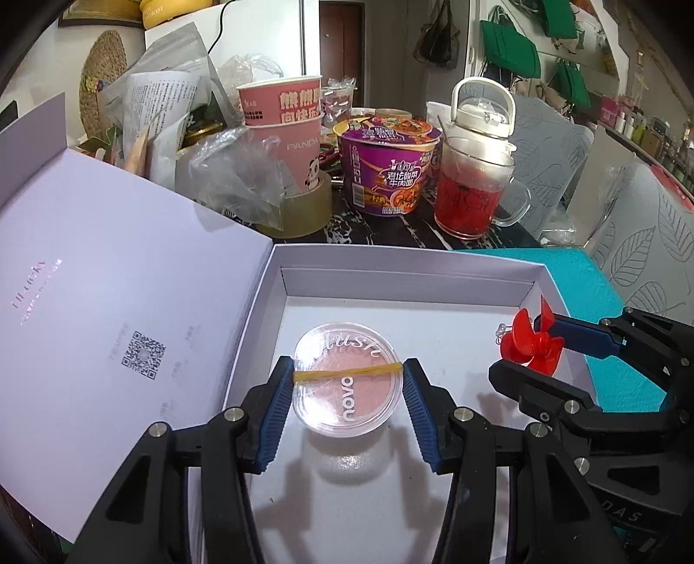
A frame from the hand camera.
Does the spot at 553,185 lie beyond 0.67 metres of the camera? Answer in JSON.
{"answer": false}
How far does the spot at 302,397 lie from the point of view of this shot, in metres? Answer in JSON.
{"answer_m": 0.110}
Range to the spot at 117,311, in metres? Answer in JSON.
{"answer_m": 0.096}
The spot at 325,152 further away than the spot at 355,369? Answer in JSON.
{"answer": true}
Looking at this photo, what's the depth of the spot at 228,267, in metres? Answer in JSON.
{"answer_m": 0.150}
What's the spatial distance between the spot at 228,267 and the spot at 553,185, in metres? Answer in JSON.
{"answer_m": 0.622}
How much is the distance from the spot at 331,506 to the spot at 355,369, in metres? Answer in JSON.
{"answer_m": 0.094}
How far is the spot at 117,311 to the spot at 325,152, in metres? Answer in JSON.
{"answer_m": 0.379}
